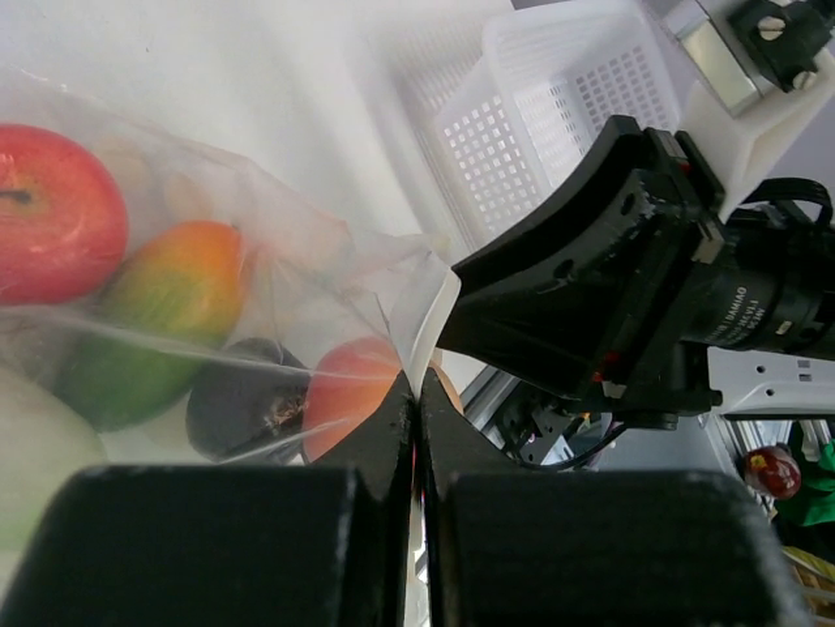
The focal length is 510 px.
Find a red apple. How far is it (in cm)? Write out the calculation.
Location: (52, 217)
Edge pixels: (63, 137), (63, 301)
Size in pixels = 301 - 137 = 164 px
Physical size: about 8.4 cm
Distance from the camera = focal length * physical size / size in pixels = 510 * 8.4 / 164 = 26.1 cm
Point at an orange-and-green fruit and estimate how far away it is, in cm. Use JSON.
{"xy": [176, 307], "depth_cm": 27.5}
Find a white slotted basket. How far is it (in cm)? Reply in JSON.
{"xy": [547, 131], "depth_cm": 59.0}
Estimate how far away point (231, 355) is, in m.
0.299
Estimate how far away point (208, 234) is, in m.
0.294
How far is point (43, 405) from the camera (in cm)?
23.7
